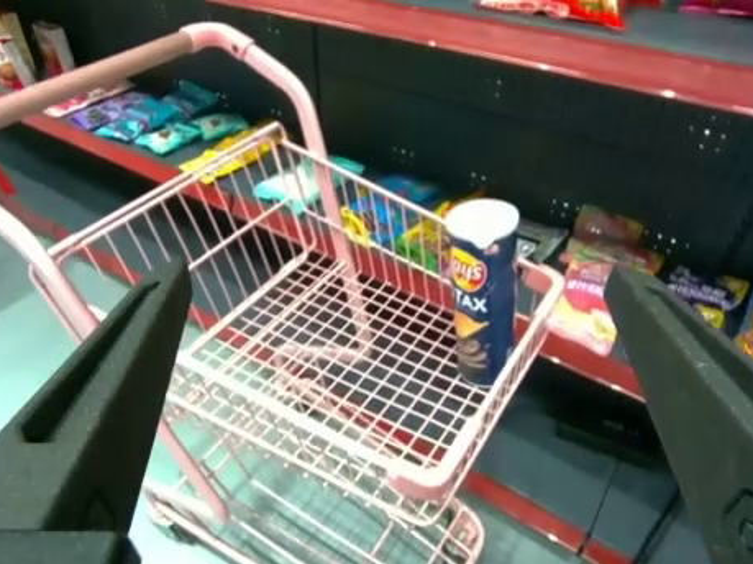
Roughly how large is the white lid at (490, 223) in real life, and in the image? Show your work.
Actual span: about 6.7 cm
Opposite edges: (445, 223), (517, 223)
Span in pixels = 517 - 445 = 72 px
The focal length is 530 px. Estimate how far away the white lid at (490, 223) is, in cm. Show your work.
Distance = focal length * actual span / span in pixels = 530 * 6.7 / 72 = 49.3 cm
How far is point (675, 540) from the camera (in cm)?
98.5
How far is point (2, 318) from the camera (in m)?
1.576
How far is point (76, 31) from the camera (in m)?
1.572
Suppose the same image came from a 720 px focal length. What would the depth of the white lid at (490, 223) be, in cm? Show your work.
Distance = focal length * actual span / span in pixels = 720 * 6.7 / 72 = 67.0 cm
